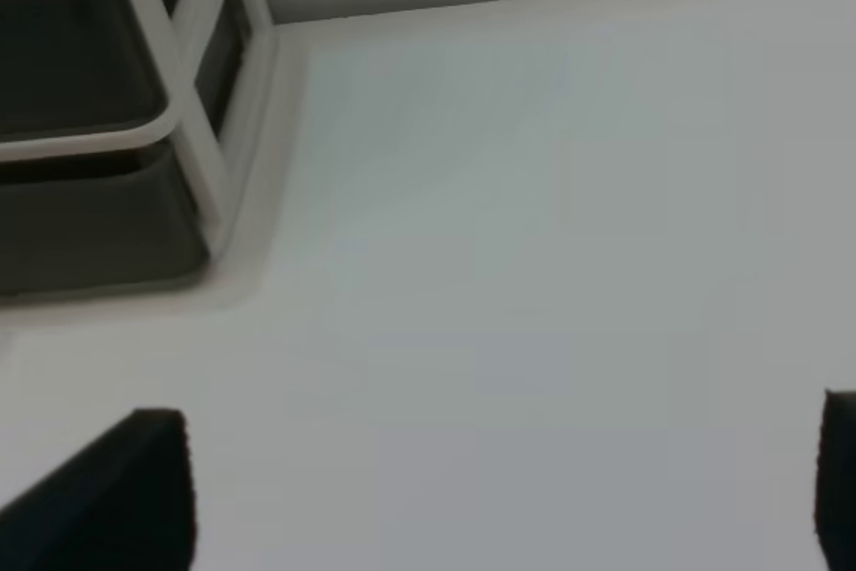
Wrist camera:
How far am I from the bottom drawer near column 101, row 219, measured at the fingertips? 16.0 in
